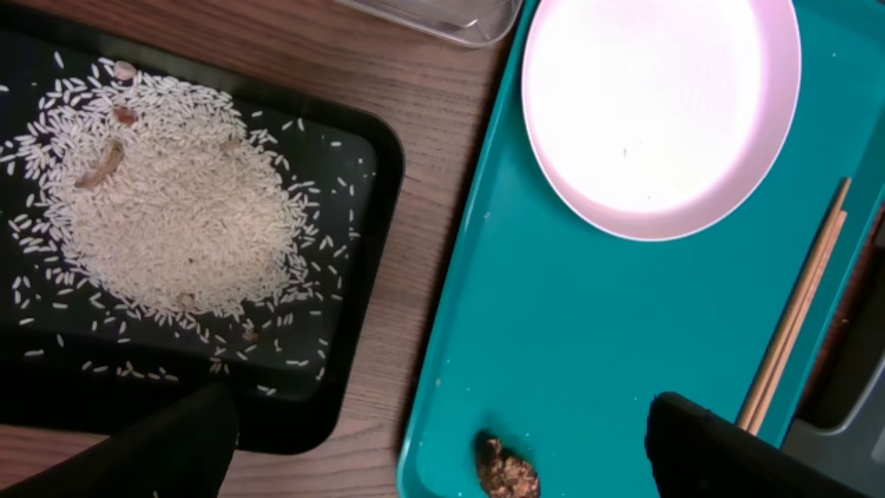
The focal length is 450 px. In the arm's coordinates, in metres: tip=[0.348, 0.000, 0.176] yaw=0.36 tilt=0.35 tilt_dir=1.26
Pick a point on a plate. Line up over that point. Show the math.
Plate: pixel (661, 78)
Spot straight below the gripper: (379, 261)
Gap right in the image ≈ 0.180 m
Gap up in the image ≈ 0.107 m
Image right, in the arm's axes = (cos(yaw), sin(yaw)) = (cos(0.36), sin(0.36)) = (0.936, 0.352)
Image up, in the arm's axes = (-sin(yaw), cos(yaw)) = (-0.352, 0.936)
Move = gap right × image right + gap up × image up = 0.180 × (0.936, 0.352) + 0.107 × (-0.352, 0.936) = (0.131, 0.164) m
Goal = tip + move = (0.348, 0.000) + (0.131, 0.164) = (0.479, 0.164) m
Length of the move = √(0.131² + 0.164²) = 0.210 m
Already lined up (within 0.02 m)? 0.210 ≥ 0.02, so no
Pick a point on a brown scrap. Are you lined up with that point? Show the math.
Brown scrap: pixel (93, 179)
Spot straight below the gripper: (379, 261)
Gap right in the image ≈ -0.142 m
Gap up in the image ≈ 0.043 m
Image right, in the arm's axes = (cos(yaw), sin(yaw)) = (cos(0.36), sin(0.36)) = (0.936, 0.352)
Image up, in the arm's axes = (-sin(yaw), cos(yaw)) = (-0.352, 0.936)
Move = gap right × image right + gap up × image up = -0.142 × (0.936, 0.352) + 0.043 × (-0.352, 0.936) = (-0.148, -0.010) m
Goal = tip + move = (0.348, 0.000) + (-0.148, -0.010) = (0.200, -0.010) m
Length of the move = √((-0.148)² + (-0.010)²) = 0.148 m
Lined up (within 0.02 m)? 0.148 ≥ 0.02, so no
